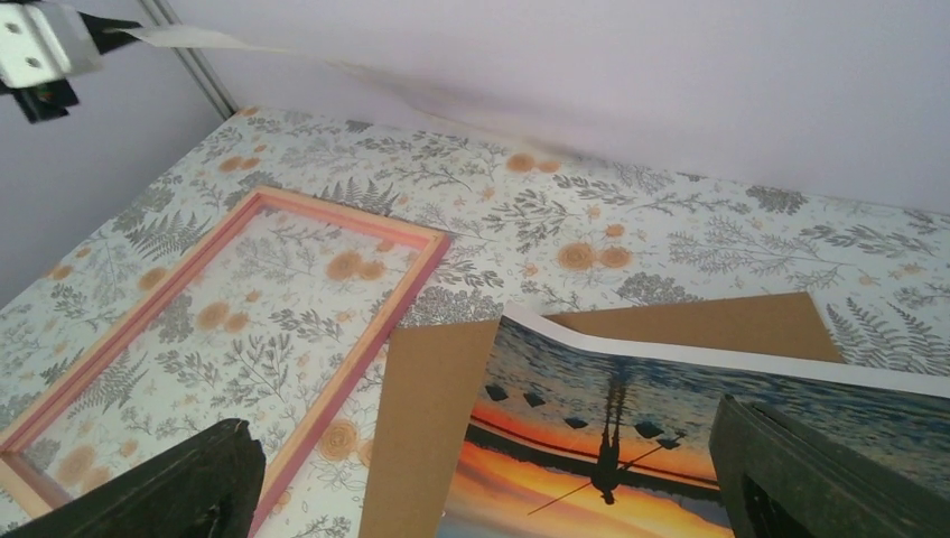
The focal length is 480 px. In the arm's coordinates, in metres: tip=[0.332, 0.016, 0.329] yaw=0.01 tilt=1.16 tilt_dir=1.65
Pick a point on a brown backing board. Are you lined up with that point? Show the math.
Brown backing board: at (770, 324)
Where the gripper would land if lowered vertically: below the picture
Offset right in the picture ~ 0.206 m
Offset up in the picture ~ 0.215 m
Picture right, in the arm's axes = (cos(yaw), sin(yaw)) = (cos(0.01), sin(0.01)) = (1.000, 0.010)
Picture up, in the arm's axes = (-sin(yaw), cos(yaw)) = (-0.010, 1.000)
Move = offset right * picture right + offset up * picture up = 0.206 * (1.000, 0.010) + 0.215 * (-0.010, 1.000) = (0.204, 0.217) m
Goal = tip + move = (0.332, 0.016) + (0.204, 0.217) = (0.536, 0.233) m
Distance to move = sqrt(0.204**2 + 0.217**2) = 0.298 m
Lined up (within 0.02 m)? 0.298 >= 0.02, so no
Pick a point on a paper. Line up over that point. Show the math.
Paper: at (585, 462)
Where the gripper would land if lowered vertically: below the picture
Offset right in the picture ~ 0.028 m
Offset up in the picture ~ 0.104 m
Picture right, in the arm's axes = (cos(yaw), sin(yaw)) = (cos(0.01), sin(0.01)) = (1.000, 0.010)
Picture up, in the arm's axes = (-sin(yaw), cos(yaw)) = (-0.010, 1.000)
Move = offset right * picture right + offset up * picture up = 0.028 * (1.000, 0.010) + 0.104 * (-0.010, 1.000) = (0.027, 0.104) m
Goal = tip + move = (0.332, 0.016) + (0.027, 0.104) = (0.359, 0.120) m
Distance to move = sqrt(0.027**2 + 0.104**2) = 0.107 m
Already lined up (within 0.02 m)? 0.107 >= 0.02, so no
